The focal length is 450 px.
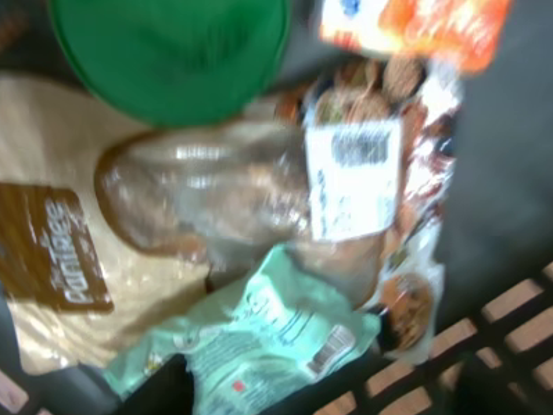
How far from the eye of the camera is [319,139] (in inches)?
7.73

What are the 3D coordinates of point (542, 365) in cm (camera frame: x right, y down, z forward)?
(11.1, 6.6, 18.0)

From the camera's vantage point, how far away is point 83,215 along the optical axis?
206 mm

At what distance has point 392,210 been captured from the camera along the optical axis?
0.20 meters

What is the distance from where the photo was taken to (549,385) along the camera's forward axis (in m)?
0.17

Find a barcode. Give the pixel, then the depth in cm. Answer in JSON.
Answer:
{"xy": [354, 146], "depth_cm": 19.5}

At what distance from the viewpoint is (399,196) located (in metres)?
0.20

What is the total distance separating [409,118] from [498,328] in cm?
10.8

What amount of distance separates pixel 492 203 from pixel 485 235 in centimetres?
1.7

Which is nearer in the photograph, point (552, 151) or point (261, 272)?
point (261, 272)

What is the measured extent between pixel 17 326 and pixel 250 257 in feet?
0.43

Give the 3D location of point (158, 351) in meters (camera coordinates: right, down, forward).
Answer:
(-0.054, 0.067, 0.209)

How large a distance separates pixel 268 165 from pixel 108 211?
75 mm

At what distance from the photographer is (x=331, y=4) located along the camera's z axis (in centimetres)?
17.8

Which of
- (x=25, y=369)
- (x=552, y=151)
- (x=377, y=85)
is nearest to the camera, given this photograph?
(x=377, y=85)

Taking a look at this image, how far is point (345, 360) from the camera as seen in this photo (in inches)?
8.42

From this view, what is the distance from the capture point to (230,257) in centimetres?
21.2

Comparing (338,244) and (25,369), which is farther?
(25,369)
